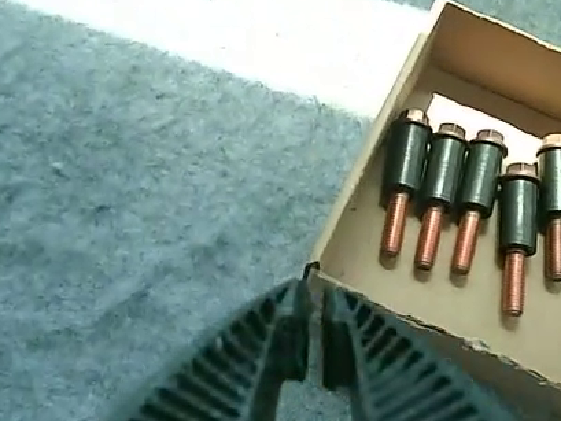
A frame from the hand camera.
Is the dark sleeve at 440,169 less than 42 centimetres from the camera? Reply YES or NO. YES
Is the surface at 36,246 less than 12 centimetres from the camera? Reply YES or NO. NO
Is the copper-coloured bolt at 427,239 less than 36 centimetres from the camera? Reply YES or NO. YES
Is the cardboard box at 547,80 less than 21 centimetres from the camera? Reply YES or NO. NO
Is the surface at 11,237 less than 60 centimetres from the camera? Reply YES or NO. YES
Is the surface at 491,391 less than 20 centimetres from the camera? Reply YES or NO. NO
